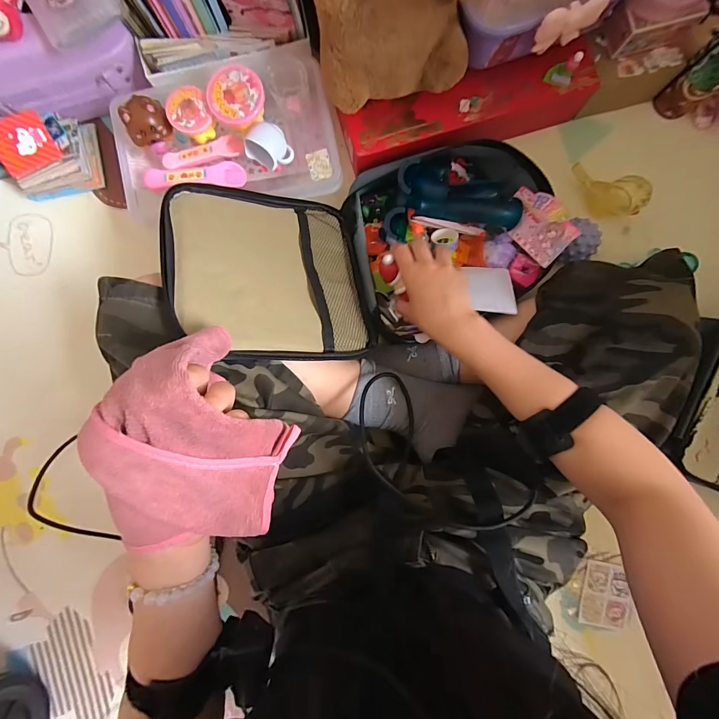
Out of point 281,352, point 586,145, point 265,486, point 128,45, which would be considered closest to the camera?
point 265,486

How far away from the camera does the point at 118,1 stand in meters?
0.396

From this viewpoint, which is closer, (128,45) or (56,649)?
(128,45)

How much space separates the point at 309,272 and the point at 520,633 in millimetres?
413

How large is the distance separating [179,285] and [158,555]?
0.234 m

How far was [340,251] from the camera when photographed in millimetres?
480

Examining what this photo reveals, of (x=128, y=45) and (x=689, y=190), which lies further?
(x=689, y=190)

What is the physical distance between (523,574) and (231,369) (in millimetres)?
365

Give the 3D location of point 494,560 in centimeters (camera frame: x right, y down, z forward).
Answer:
(12.6, 18.9, 35.0)

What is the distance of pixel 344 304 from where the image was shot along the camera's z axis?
447 millimetres

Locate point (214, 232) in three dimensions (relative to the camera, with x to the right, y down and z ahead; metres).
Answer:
(-0.167, -0.146, 0.409)

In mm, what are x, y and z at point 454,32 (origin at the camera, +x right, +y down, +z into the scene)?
(100, -351, 384)

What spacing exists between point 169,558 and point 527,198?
542 millimetres

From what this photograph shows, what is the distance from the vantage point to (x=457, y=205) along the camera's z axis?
519 mm

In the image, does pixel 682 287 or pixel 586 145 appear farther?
pixel 586 145

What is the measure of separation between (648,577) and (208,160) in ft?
1.931

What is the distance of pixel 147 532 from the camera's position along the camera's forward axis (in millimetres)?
230

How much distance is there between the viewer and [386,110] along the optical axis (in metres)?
0.457

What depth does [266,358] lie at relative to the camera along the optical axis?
37.4 cm

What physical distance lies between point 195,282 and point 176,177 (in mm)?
189

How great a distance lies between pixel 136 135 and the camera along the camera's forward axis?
0.427 metres

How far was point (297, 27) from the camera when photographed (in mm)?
439

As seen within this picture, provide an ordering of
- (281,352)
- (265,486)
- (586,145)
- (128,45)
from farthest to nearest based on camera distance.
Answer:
(586,145) → (128,45) → (281,352) → (265,486)
